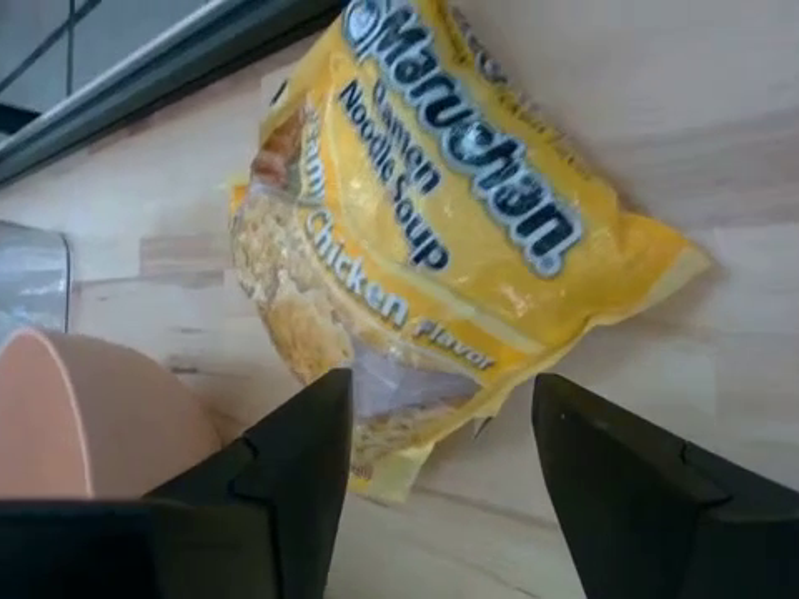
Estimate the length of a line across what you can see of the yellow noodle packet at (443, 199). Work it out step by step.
Actual size ≈ 10.1 cm
Opposite edges: (270, 332), (545, 122)
Size in the image = √((545 − 270)² + (332 − 122)²) = 346 px
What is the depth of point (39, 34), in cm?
310.5
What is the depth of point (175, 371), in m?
0.288
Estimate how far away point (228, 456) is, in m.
0.069
